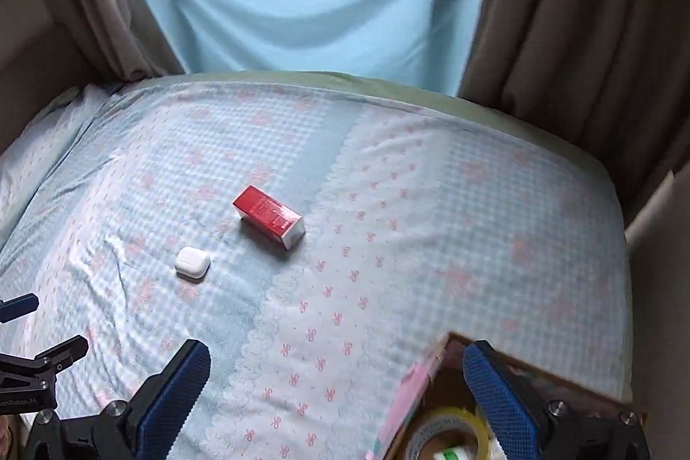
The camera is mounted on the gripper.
Operator: Give your best guess for how wide the carton is. Give it in centimetres. Format: JSON
Robot: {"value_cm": 4.8}
Operator: Between the yellow tape roll and the bed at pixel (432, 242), which is nearer the lens? Format: JSON
Robot: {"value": "yellow tape roll"}
Operator: Tell me the distance from the camera to the case. Give it in centimetres. Format: JSON
Robot: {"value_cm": 41.4}
Operator: Judging from the image, how far is the carton at pixel (269, 217) from the yellow tape roll at pixel (442, 452) (centimetres)? Format: JSON
Robot: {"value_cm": 36.9}
